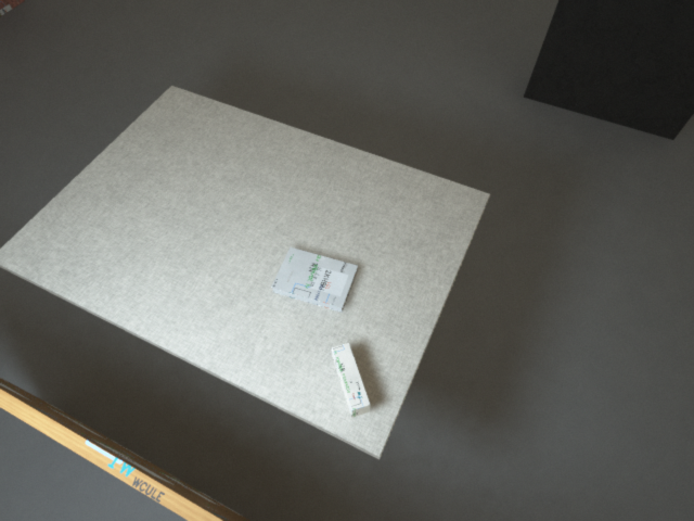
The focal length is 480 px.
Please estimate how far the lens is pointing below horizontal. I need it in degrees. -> 57
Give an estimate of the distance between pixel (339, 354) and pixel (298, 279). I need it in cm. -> 22
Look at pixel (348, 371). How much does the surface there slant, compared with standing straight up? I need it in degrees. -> 90
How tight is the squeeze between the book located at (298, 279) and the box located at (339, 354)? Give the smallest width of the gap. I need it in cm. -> 10
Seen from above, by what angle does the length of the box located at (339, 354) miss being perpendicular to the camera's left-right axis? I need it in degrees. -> 17
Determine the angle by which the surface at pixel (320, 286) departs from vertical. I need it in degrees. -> 90
